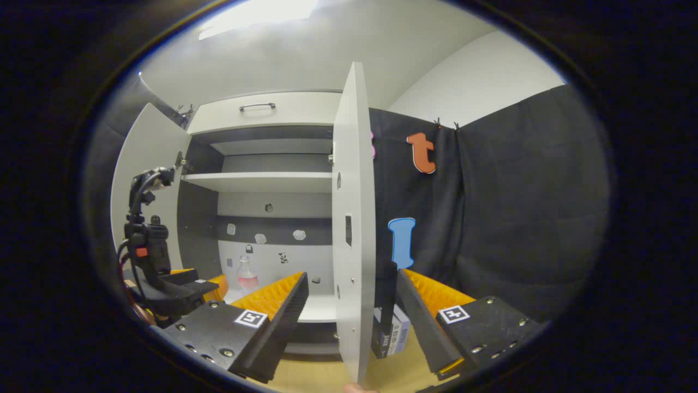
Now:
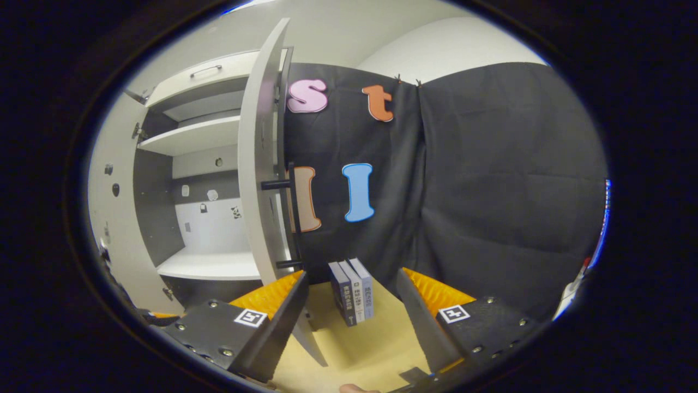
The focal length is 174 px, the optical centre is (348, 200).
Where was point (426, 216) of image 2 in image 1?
[460, 263]
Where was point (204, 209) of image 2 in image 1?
[249, 250]
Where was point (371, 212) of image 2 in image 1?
[411, 262]
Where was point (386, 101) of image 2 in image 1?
[429, 151]
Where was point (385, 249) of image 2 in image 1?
hidden
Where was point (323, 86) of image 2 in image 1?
[371, 135]
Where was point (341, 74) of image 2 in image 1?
[386, 120]
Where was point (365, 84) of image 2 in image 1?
[409, 132]
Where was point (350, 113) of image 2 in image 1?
[396, 165]
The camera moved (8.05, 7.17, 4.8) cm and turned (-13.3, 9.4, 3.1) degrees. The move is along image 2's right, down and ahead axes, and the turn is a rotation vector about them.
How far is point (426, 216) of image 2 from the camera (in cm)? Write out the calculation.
In image 1: (460, 263)
Lens distortion: too large to triangulate
Estimated depth ≈ 83.2 cm
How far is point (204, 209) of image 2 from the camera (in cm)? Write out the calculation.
In image 1: (249, 250)
Lens distortion: too large to triangulate
Estimated depth ≈ 48.2 cm
